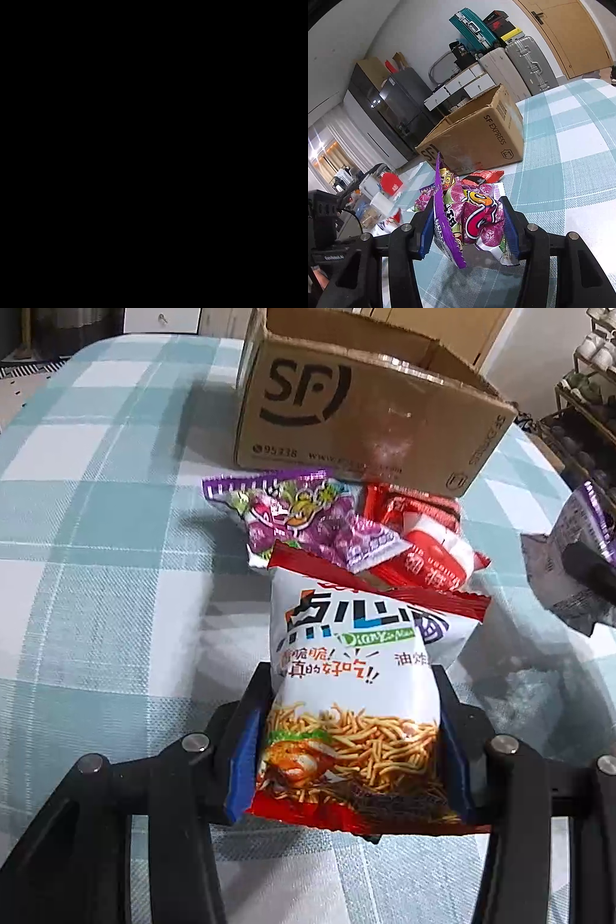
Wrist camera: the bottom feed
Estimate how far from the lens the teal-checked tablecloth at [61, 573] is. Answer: 0.186 metres
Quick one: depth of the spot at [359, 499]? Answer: 0.273 metres
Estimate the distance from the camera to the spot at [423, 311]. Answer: 2.006 metres
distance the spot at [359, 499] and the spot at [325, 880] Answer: 0.253 metres
